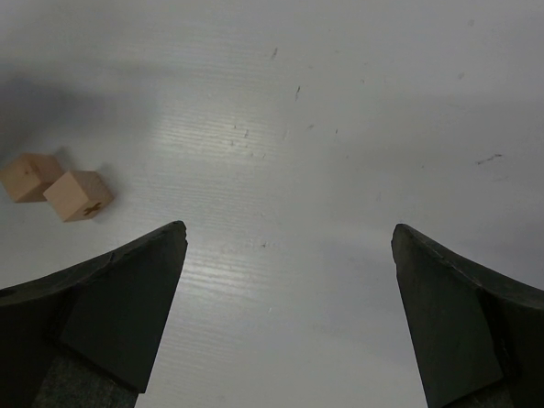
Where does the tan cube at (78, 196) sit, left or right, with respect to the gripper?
left
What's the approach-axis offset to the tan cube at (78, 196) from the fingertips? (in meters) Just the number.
0.086
